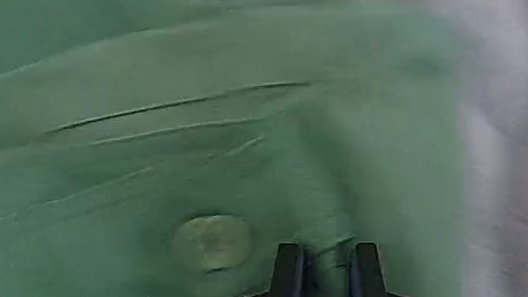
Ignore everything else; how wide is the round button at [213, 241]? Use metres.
Somewhere near 0.016 metres.
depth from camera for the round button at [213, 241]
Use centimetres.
13.4 centimetres, roughly.
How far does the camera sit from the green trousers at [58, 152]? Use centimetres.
Its depth is about 13.6 centimetres.
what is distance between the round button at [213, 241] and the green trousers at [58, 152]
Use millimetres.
Best guess: 56 millimetres.
